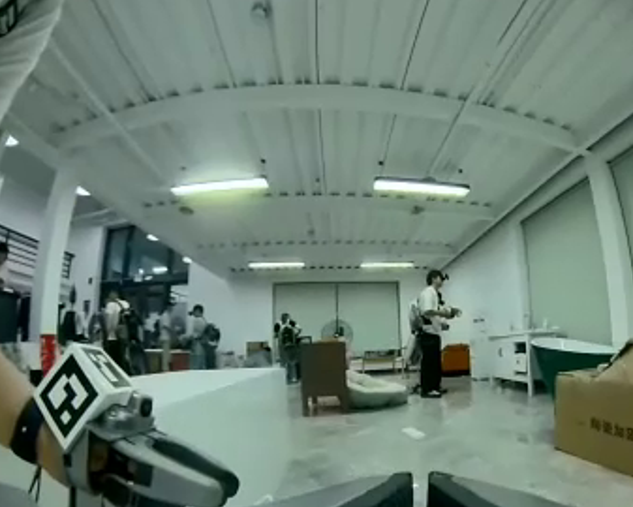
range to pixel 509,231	391.2cm
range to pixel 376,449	151.9cm
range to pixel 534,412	168.5cm
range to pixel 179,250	575.8cm
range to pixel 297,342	622.6cm
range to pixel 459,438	145.8cm
